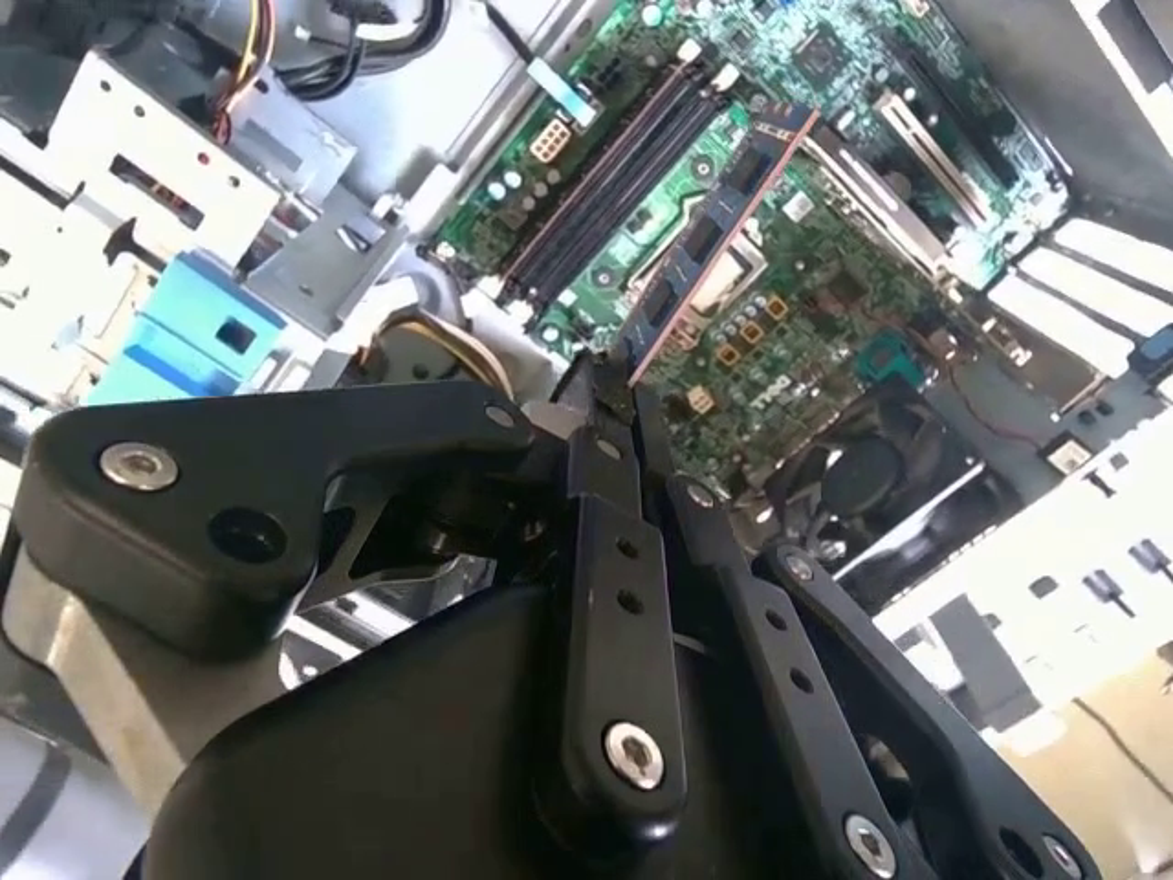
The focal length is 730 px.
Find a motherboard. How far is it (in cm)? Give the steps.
Location: (935, 178)
Edges: (585, 48), (951, 356)
Size in pixels = sqrt((951 - 585)^2 + (356 - 48)^2) = 478 px
Actual size: about 24.7 cm
Depth = focal length * actual size / size in pixels = 730 * 24.7 / 478 = 37.7 cm
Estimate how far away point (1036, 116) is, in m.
0.349
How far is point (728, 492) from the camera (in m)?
0.450
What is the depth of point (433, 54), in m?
0.351
